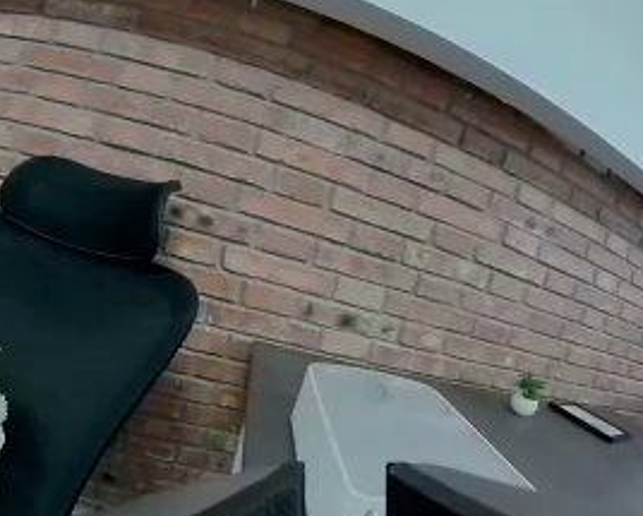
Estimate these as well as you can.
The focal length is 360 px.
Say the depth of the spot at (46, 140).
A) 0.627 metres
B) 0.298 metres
A) 0.627 metres
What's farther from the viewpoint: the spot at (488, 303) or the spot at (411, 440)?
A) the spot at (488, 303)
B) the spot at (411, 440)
A) the spot at (488, 303)
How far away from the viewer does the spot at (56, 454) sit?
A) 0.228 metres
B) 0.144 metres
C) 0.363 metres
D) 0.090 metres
C) 0.363 metres
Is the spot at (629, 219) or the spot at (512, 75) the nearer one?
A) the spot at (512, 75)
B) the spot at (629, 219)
A) the spot at (512, 75)
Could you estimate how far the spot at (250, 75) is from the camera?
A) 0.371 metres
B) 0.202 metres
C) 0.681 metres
C) 0.681 metres
